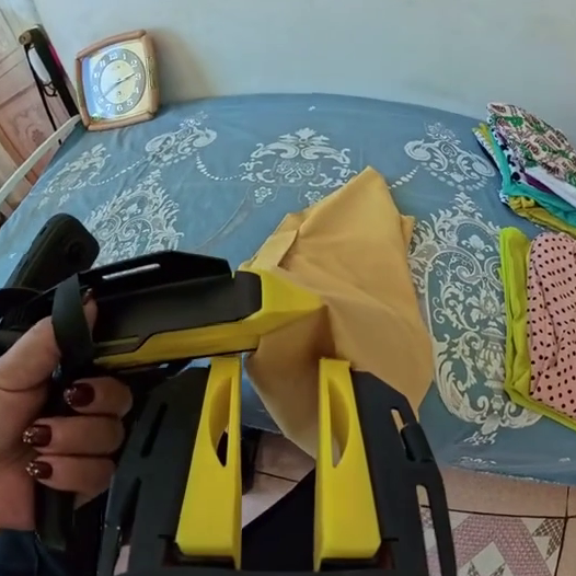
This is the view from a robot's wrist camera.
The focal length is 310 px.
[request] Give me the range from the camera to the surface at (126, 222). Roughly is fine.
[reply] 0.77 m.
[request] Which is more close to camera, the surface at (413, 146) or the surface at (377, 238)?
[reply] The surface at (377, 238).
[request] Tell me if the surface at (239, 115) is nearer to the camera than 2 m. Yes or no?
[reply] Yes.
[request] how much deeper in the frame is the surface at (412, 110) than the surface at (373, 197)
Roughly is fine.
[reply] 0.34 m.
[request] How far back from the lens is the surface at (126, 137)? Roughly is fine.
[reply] 1.10 m.
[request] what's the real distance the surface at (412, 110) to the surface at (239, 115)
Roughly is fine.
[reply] 0.62 m.
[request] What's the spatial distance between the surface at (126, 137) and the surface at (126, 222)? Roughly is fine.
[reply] 0.59 m.
